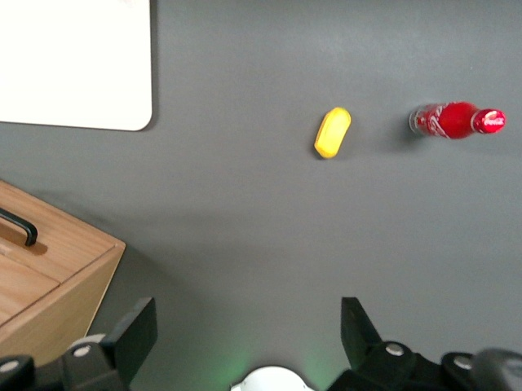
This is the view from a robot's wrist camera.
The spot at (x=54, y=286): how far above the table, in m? 0.178 m
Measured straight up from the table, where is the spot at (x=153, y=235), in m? 0.000 m
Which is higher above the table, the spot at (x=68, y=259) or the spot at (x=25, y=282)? The spot at (x=25, y=282)
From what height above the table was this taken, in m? 0.550 m
